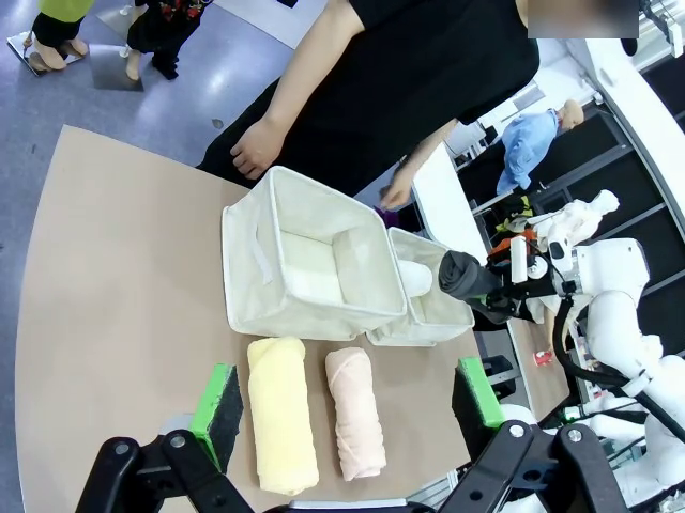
Say whether the yellow towel at pixel 280,410 is located less than 100 centimeters from the camera that shot this. (Y/N) Y
How far off is the yellow towel at pixel 280,410 from the spot at pixel 456,362? Around 68.6 centimeters
Which one is more in the foreground, the spot at pixel 500,297 or the spot at pixel 456,362? The spot at pixel 500,297
How far off is the spot at pixel 517,166 from whoever took this picture? Around 220.6 centimeters
Between the spot at pixel 155,410 and the spot at pixel 13,191, which is further from where the shot was taken? The spot at pixel 13,191
how far is the spot at pixel 608,237 from the spot at pixel 517,166 in real life Around 267.7 centimeters
Need to know the nearer one: the spot at pixel 74,243 or the spot at pixel 608,237. The spot at pixel 74,243
If I drew a straight line from the spot at pixel 500,297 to the spot at pixel 13,191, how long would it be? Around 152.3 centimeters
